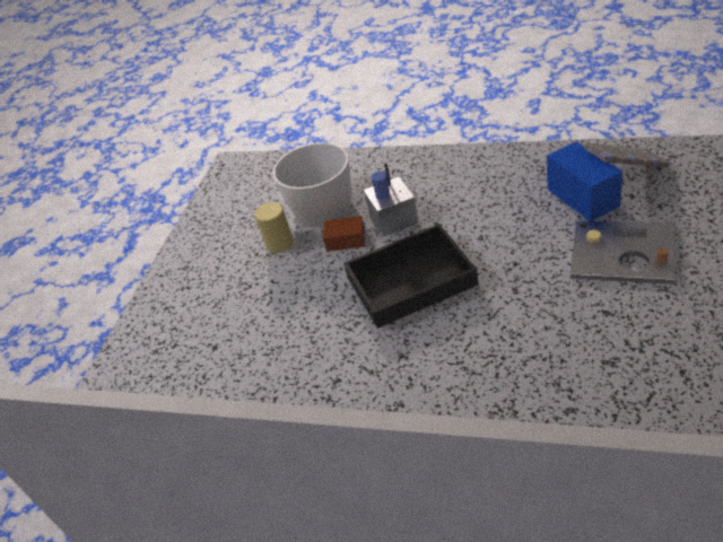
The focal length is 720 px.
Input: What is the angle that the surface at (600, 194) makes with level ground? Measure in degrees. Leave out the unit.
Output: 90
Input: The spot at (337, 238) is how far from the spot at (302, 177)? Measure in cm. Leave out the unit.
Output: 17.4
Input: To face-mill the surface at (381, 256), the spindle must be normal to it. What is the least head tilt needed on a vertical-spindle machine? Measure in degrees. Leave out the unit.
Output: 88
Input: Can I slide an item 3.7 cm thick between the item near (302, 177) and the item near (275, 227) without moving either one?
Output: Nope
